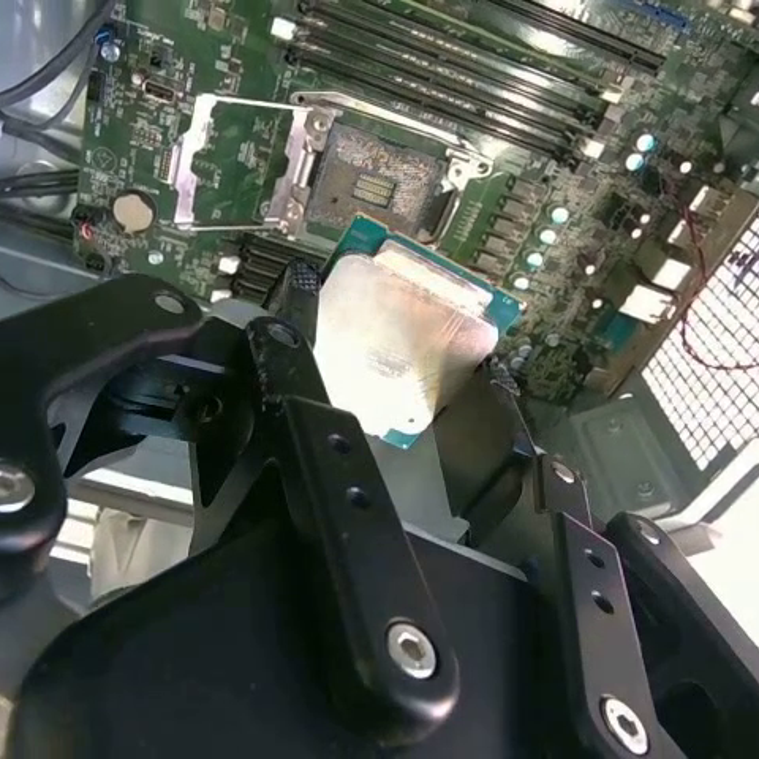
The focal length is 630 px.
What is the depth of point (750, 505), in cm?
25.3
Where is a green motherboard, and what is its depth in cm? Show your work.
Pixel: (532, 138)
Edge pixels: (108, 52), (705, 225)
Apparent size = √((705 − 108)² + (225 − 52)²) = 622 px
Actual size ≈ 29.4 cm
Distance = focal length × actual size / apparent size = 630 × 29.4 / 622 = 29.8 cm
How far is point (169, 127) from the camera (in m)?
0.300
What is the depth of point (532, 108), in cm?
28.9
